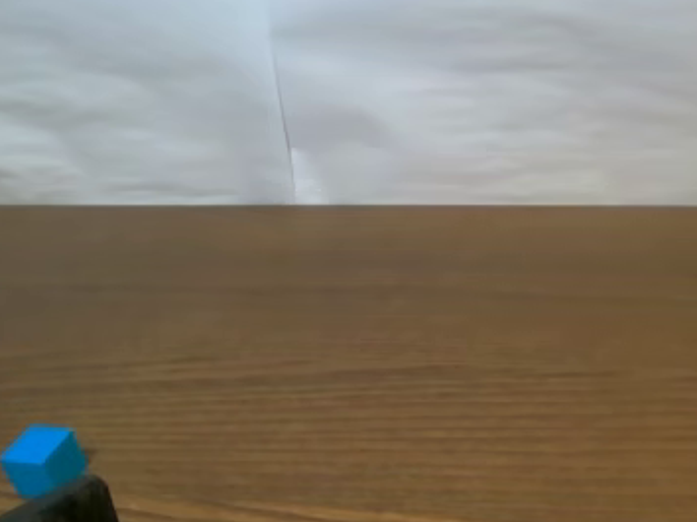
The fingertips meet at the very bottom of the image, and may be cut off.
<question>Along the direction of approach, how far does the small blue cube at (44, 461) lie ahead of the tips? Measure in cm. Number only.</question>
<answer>18.0</answer>
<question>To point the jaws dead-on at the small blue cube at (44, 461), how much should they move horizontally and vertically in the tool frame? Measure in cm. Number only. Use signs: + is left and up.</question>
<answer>[+19.8, -14.8]</answer>
